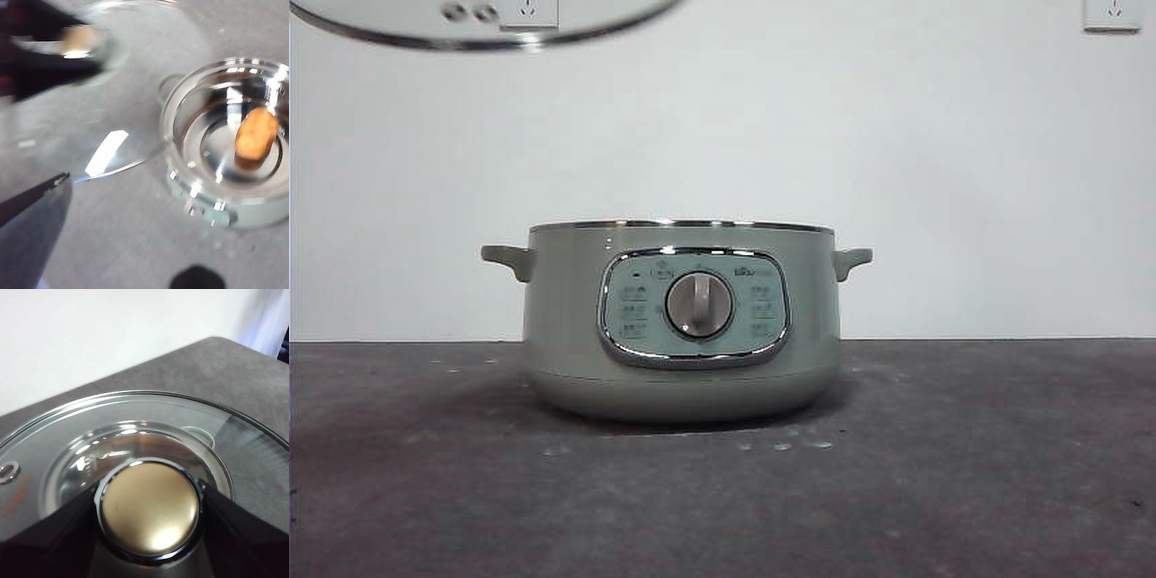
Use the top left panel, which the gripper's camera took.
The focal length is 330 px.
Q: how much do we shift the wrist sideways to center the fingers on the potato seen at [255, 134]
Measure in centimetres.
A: 9 right
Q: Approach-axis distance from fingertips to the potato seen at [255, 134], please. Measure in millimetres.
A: 334
